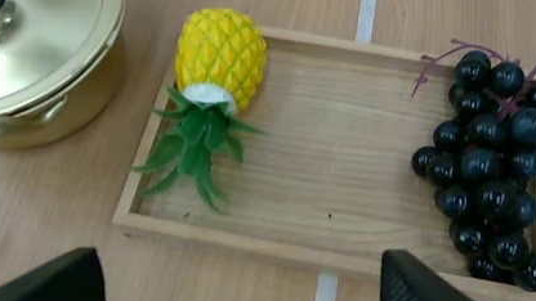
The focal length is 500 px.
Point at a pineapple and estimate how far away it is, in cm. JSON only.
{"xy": [222, 48], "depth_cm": 30.4}
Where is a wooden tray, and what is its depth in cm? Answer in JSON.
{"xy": [325, 193], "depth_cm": 32.4}
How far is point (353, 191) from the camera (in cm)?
32.5
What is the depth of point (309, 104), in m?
0.352
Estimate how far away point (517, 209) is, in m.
0.270
